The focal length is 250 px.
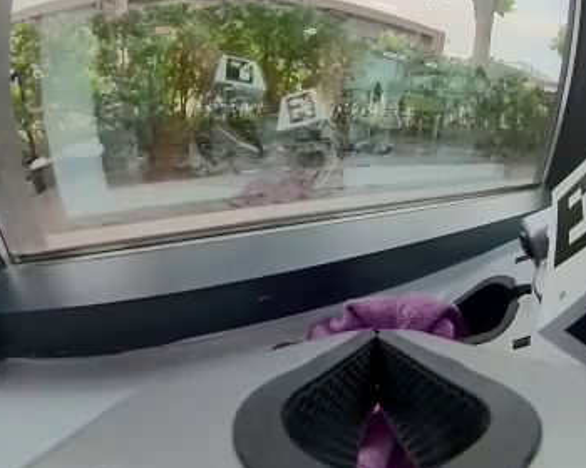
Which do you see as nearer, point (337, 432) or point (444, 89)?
point (337, 432)

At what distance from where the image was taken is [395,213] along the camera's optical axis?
0.284 m

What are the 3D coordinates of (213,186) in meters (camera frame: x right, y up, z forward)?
(-0.080, 0.046, 0.258)

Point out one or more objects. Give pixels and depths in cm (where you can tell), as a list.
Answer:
- purple cloth (387,460)
- frame rail (255,286): 20.4 cm

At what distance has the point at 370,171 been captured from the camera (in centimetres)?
28.7

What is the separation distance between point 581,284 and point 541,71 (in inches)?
19.82

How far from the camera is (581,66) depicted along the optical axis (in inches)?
8.16

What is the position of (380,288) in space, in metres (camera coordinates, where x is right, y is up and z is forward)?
(0.086, -0.056, 0.242)

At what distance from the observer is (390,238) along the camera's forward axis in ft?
0.775

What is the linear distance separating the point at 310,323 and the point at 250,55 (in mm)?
247

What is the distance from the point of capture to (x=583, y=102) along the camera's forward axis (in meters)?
0.229

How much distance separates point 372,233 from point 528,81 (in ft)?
1.317

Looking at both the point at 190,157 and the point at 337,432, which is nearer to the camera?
the point at 337,432

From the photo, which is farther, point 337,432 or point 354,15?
point 354,15

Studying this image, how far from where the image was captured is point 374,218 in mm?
273

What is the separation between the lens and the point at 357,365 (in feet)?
0.292

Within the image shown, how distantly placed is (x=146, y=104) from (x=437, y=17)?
33.0 centimetres

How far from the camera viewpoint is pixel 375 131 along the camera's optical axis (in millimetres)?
265
